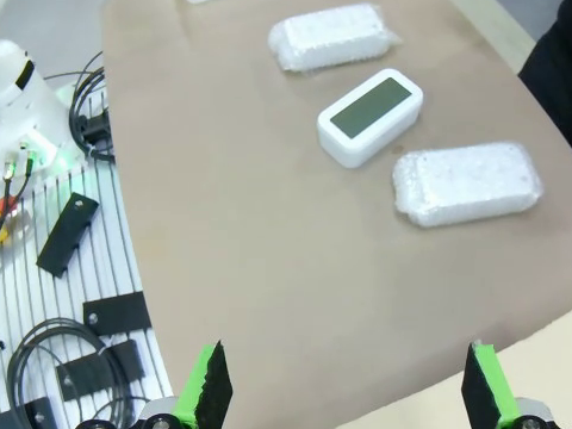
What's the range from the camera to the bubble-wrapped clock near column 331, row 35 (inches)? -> 22.3 inches
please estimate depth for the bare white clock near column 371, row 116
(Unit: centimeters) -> 50.8 centimeters
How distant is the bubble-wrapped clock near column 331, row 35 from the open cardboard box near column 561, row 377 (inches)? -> 19.9 inches
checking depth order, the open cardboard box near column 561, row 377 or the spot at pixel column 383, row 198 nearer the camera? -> the open cardboard box near column 561, row 377
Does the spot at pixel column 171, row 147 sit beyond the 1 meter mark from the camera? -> no
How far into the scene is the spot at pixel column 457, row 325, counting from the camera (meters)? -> 0.435 meters
